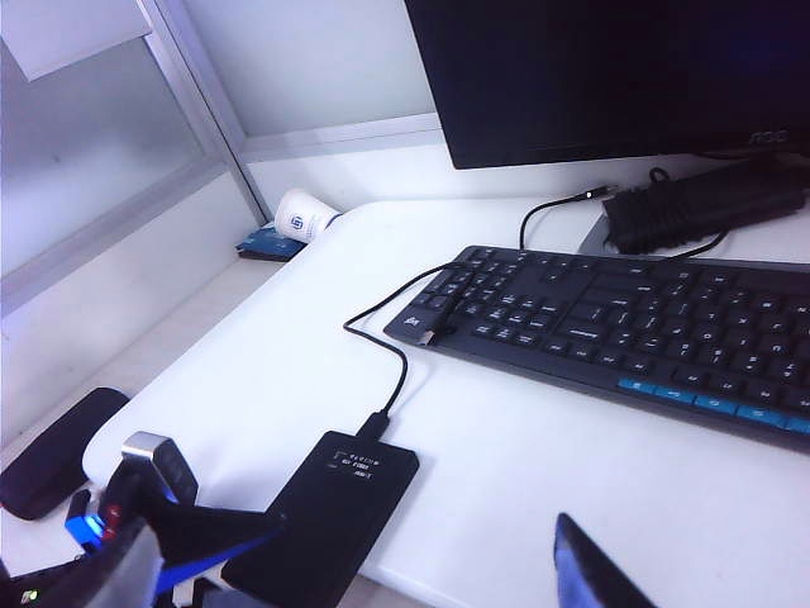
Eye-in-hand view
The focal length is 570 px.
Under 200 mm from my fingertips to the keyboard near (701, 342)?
no
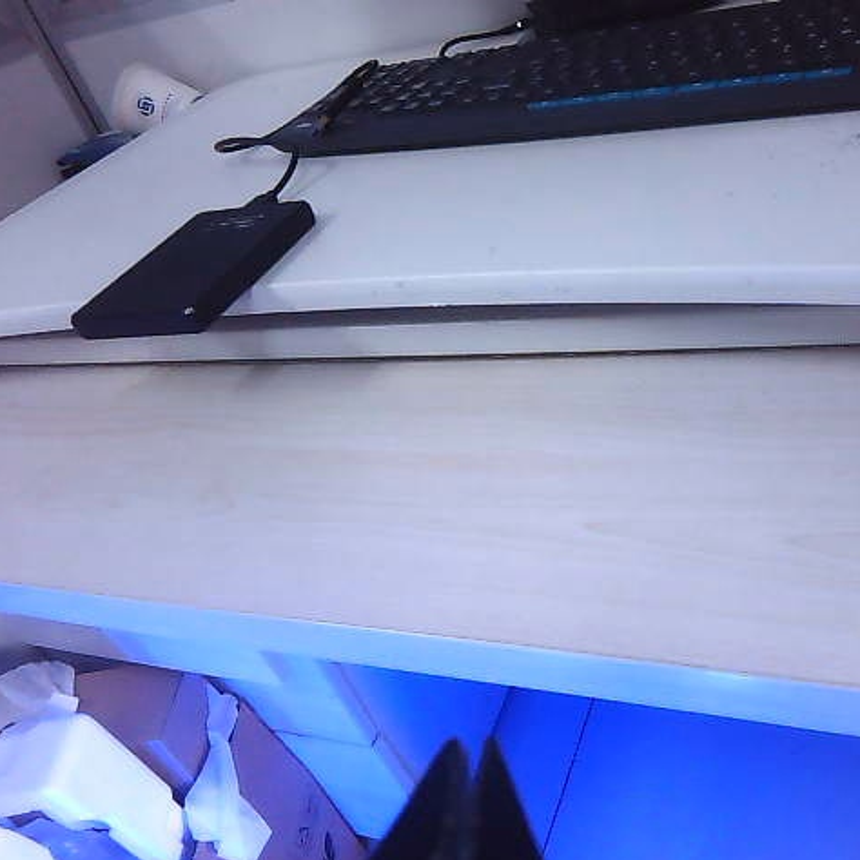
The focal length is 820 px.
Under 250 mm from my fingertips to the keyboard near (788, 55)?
no
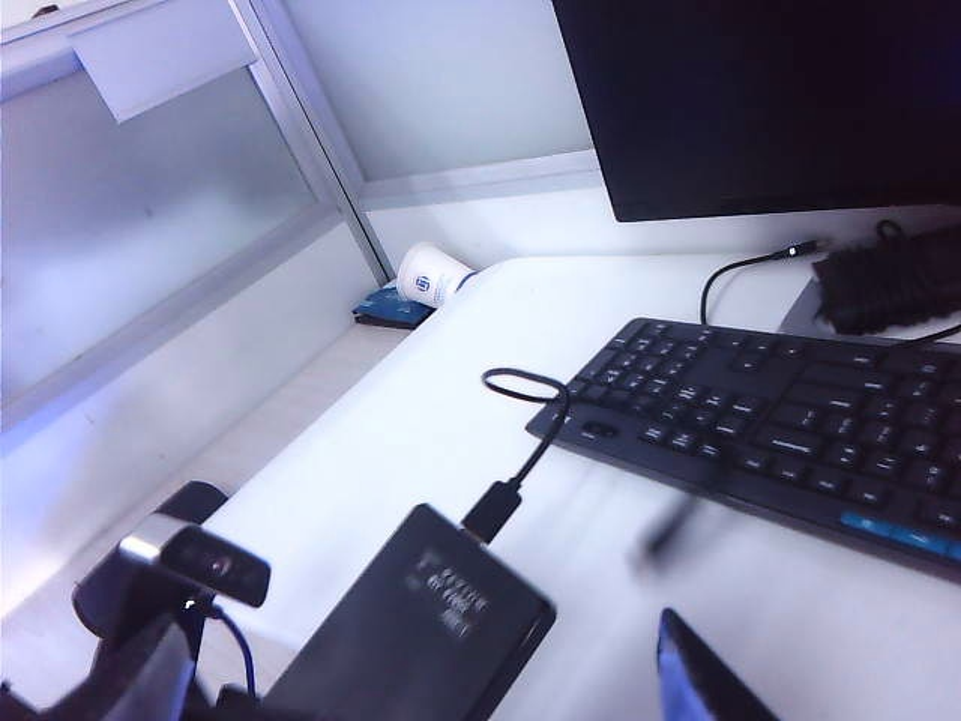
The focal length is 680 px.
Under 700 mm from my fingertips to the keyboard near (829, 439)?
yes
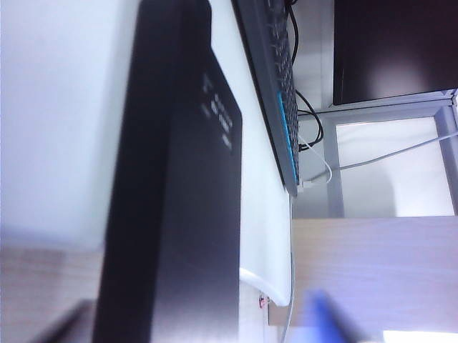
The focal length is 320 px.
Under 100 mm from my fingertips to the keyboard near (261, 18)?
no
